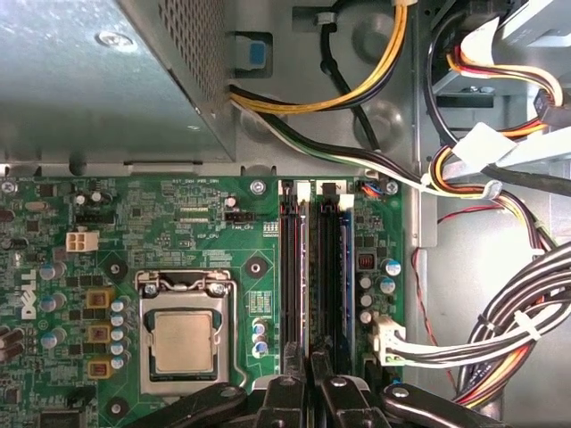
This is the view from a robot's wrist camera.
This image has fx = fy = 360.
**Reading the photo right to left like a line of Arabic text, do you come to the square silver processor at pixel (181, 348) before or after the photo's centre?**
after

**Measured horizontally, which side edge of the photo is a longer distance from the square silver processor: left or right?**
right

